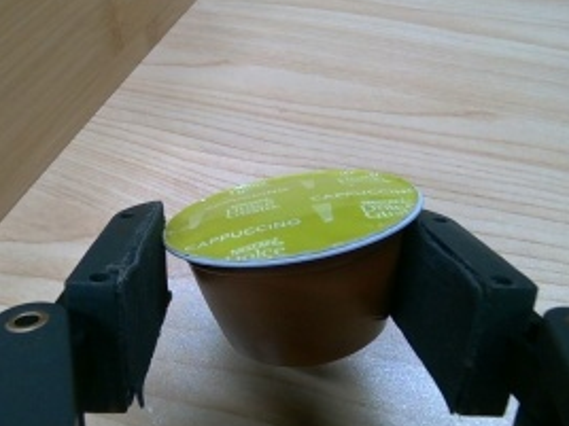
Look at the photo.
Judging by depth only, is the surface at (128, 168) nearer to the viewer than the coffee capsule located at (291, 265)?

no

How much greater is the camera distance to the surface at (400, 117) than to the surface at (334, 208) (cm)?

by 10.1 cm

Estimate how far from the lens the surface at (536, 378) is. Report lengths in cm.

7.0 cm from the camera.

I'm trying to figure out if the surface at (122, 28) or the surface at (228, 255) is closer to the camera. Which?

The surface at (228, 255), it seems.

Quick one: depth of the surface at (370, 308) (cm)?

9.0 cm.

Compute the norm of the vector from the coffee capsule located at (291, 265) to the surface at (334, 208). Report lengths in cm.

Roughly 1.6 cm.

